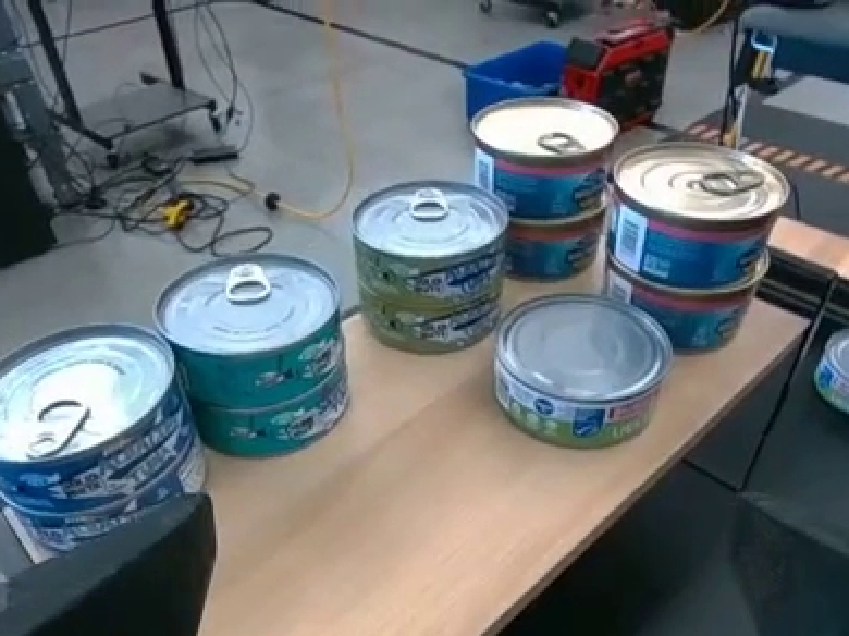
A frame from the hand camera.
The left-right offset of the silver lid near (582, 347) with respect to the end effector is 3 inches right.
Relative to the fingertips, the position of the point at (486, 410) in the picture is higher.
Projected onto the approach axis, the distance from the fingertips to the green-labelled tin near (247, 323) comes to 9 inches.
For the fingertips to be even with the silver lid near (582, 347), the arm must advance 9 inches.
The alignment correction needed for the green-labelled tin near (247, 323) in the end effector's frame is 3 inches left and 1 inch down.
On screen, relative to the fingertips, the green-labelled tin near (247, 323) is higher.
